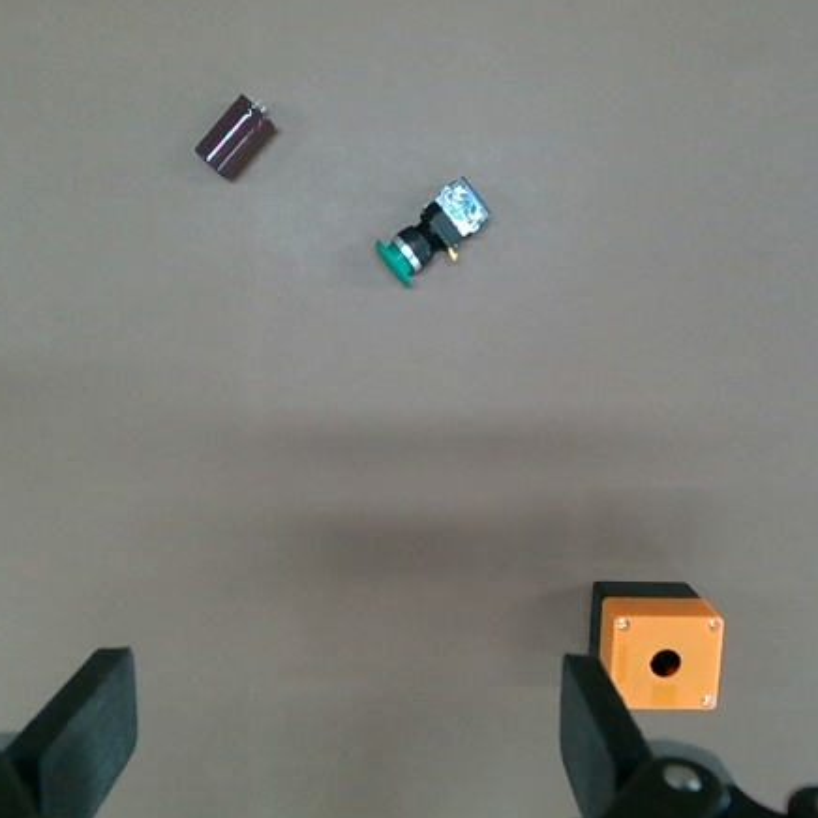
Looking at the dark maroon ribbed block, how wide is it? 3.3 cm
